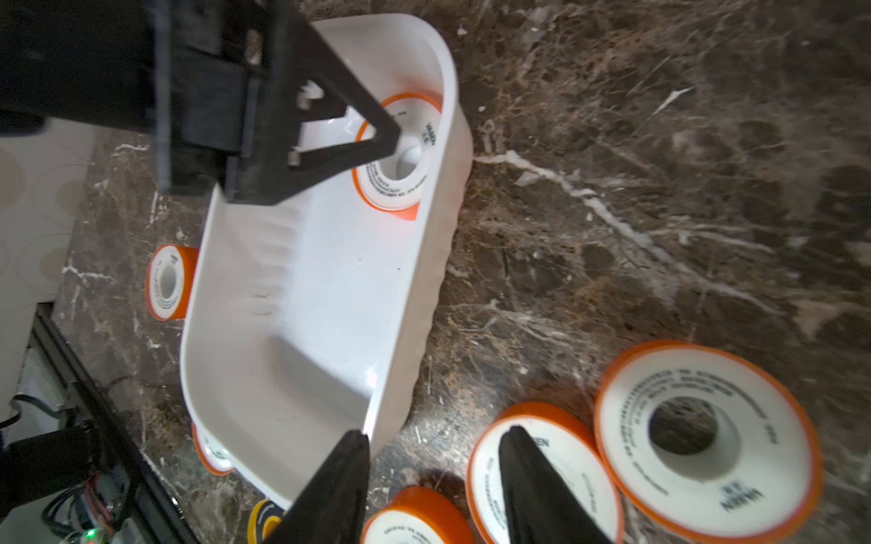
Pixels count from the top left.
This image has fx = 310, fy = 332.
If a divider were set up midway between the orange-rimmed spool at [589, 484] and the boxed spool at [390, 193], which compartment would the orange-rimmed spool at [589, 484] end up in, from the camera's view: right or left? right
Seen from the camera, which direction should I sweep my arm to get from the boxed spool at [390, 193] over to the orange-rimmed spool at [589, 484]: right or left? right
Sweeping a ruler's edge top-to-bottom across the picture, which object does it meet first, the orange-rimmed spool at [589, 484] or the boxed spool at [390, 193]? the boxed spool
